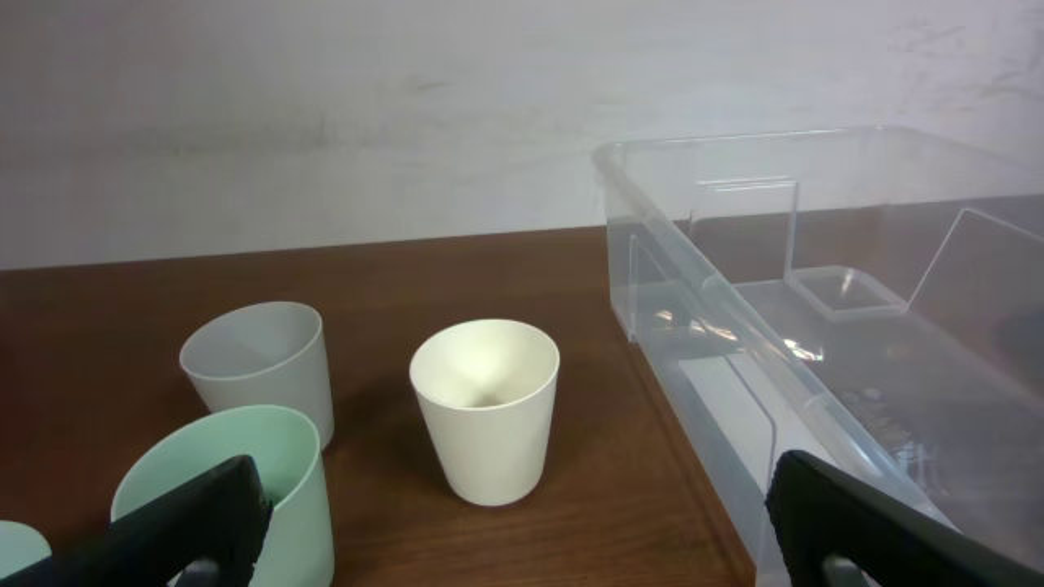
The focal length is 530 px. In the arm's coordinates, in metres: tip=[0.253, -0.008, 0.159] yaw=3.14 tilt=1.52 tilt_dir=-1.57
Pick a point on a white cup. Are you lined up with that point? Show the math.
White cup: at (483, 366)
Where the gripper would land if lowered straight down: below the image
Gap right in the image: about -0.027 m
Gap up in the image: about 0.187 m
Image right, in the arm's axes = (cos(yaw), sin(yaw)) = (cos(3.14), sin(3.14)) = (-1.000, 0.002)
Image up, in the arm's axes = (-sin(yaw), cos(yaw)) = (-0.002, -1.000)
Move = gap right * image right + gap up * image up = -0.027 * (-1.000, 0.002) + 0.187 * (-0.002, -1.000) = (0.027, -0.187) m
Target = tip + move = (0.253, -0.008) + (0.027, -0.187) = (0.280, -0.195) m
Length of the move = sqrt(0.027^2 + (-0.187)^2) = 0.189 m
Lined up (within 0.02 m)? 0.189 >= 0.02, so no
